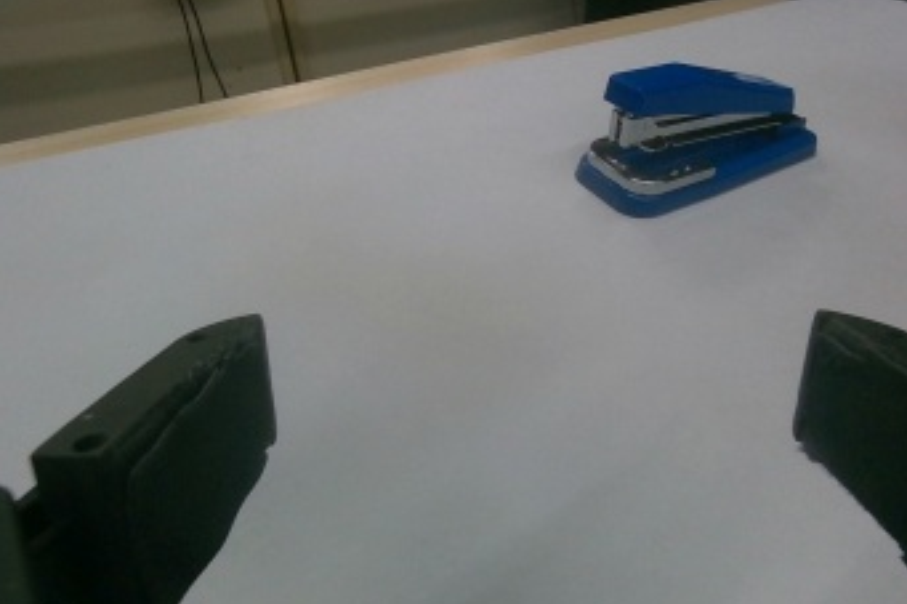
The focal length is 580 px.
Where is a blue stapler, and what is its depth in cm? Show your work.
Pixel: (708, 131)
Endpoints: (579, 166), (791, 87)
Size in pixels = sqrt((791 - 579)^2 + (166 - 87)^2) = 226 px
True size: about 11.8 cm
Depth = focal length * true size / size in pixels = 580 * 11.8 / 226 = 30.3 cm
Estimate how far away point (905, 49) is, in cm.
43.9
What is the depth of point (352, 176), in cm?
31.3
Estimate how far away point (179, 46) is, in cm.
120.7
